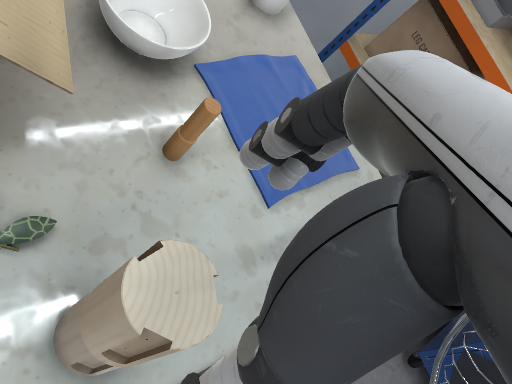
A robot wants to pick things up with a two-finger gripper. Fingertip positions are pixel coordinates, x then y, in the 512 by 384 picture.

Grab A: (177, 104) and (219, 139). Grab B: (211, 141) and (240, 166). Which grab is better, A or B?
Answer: A

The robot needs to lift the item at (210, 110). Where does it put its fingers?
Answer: [[184, 108], [213, 134]]

